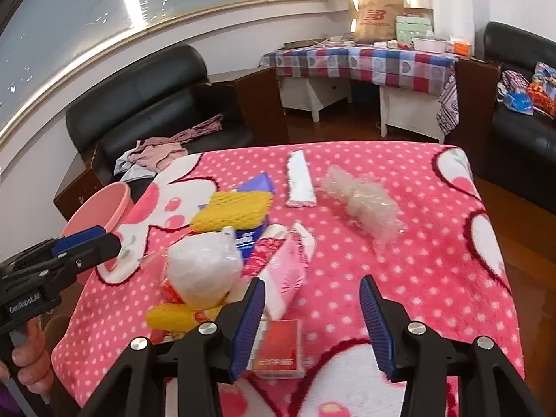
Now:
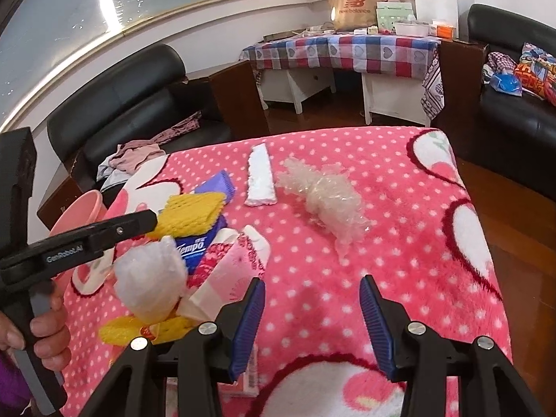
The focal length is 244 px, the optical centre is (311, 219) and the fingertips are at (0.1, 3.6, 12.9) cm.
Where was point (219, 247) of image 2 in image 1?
[269, 241]
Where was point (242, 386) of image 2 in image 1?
[295, 365]
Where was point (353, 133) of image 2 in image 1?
[383, 146]
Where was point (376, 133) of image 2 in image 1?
[404, 148]
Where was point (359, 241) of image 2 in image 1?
[393, 242]
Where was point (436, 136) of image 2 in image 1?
[457, 153]
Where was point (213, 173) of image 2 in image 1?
[250, 174]
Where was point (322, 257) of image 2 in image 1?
[360, 254]
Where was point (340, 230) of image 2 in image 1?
[379, 231]
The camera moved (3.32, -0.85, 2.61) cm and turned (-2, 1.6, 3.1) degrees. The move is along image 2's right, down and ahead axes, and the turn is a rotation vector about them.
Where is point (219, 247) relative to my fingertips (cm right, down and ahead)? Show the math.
Same point in image 1: (269, 241)
Lens distortion: too large to triangulate
Estimated depth ≈ 19.0 cm
Right of the camera ≈ -7.6 cm
Down from the camera ≈ 2.3 cm
Offset = (right, down, depth) − fingertips = (-7.6, 2.3, 19.0) − (0.1, 3.6, 12.9) = (-7.7, -1.3, 6.1) cm
Would closing now pinch that exact spot? no
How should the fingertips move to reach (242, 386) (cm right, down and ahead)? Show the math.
Same point in image 1: (295, 365)
Lens distortion: too large to triangulate
Estimated depth ≈ 12.0 cm
Right of the camera ≈ -4.3 cm
Down from the camera ≈ 10.3 cm
Offset = (right, down, depth) − fingertips = (-4.3, 10.3, 12.0) − (0.1, 3.6, 12.9) = (-4.4, 6.7, -0.9) cm
Would closing now pinch that exact spot? no
